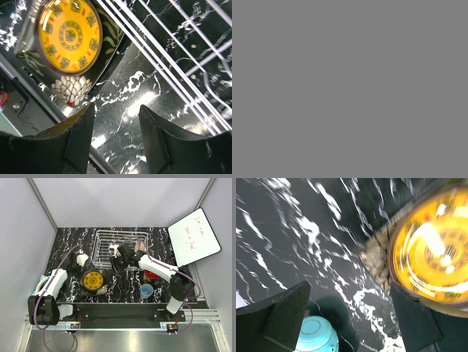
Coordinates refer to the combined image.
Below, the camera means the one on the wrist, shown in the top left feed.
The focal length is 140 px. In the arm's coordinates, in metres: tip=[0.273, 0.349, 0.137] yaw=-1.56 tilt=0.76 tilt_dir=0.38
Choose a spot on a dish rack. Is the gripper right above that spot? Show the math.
Dish rack: at (173, 54)
Where the gripper would land: (138, 88)
Offset right in the picture ≈ 0.059 m
Offset up in the picture ≈ 0.059 m
Picture right, in the arm's axes = (cos(yaw), sin(yaw)) = (cos(-1.56), sin(-1.56)) = (0.011, -1.000)
Picture up, in the arm's axes = (-sin(yaw), cos(yaw)) = (1.000, 0.011)
Move = offset right × picture right + offset up × picture up = 0.059 × (0.011, -1.000) + 0.059 × (1.000, 0.011) = (0.060, -0.058) m
Target = tip + move = (0.273, 0.349) + (0.060, -0.058) = (0.333, 0.291) m
Distance to move = √(0.060² + (-0.058)²) = 0.083 m
Lined up (within 0.02 m)? 0.083 ≥ 0.02, so no
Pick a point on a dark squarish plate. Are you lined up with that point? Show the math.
Dark squarish plate: at (72, 89)
Where the gripper would land: (138, 88)
Offset right in the picture ≈ -0.133 m
Offset up in the picture ≈ -0.006 m
Picture right, in the arm's axes = (cos(yaw), sin(yaw)) = (cos(-1.56), sin(-1.56)) = (0.011, -1.000)
Picture up, in the arm's axes = (-sin(yaw), cos(yaw)) = (1.000, 0.011)
Move = offset right × picture right + offset up × picture up = -0.133 × (0.011, -1.000) + (-0.006) × (1.000, 0.011) = (-0.007, 0.133) m
Target = tip + move = (0.273, 0.349) + (-0.007, 0.133) = (0.266, 0.482) m
Distance to move = √((-0.007)² + 0.133²) = 0.133 m
Lined up (within 0.02 m)? 0.133 ≥ 0.02, so no
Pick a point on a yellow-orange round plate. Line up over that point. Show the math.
Yellow-orange round plate: at (71, 36)
Where the gripper would land: (138, 88)
Offset right in the picture ≈ -0.127 m
Offset up in the picture ≈ 0.098 m
Picture right, in the arm's axes = (cos(yaw), sin(yaw)) = (cos(-1.56), sin(-1.56)) = (0.011, -1.000)
Picture up, in the arm's axes = (-sin(yaw), cos(yaw)) = (1.000, 0.011)
Move = offset right × picture right + offset up × picture up = -0.127 × (0.011, -1.000) + 0.098 × (1.000, 0.011) = (0.097, 0.128) m
Target = tip + move = (0.273, 0.349) + (0.097, 0.128) = (0.370, 0.477) m
Distance to move = √(0.097² + 0.128²) = 0.161 m
Lined up to begin with (within 0.02 m)? 0.161 ≥ 0.02, so no
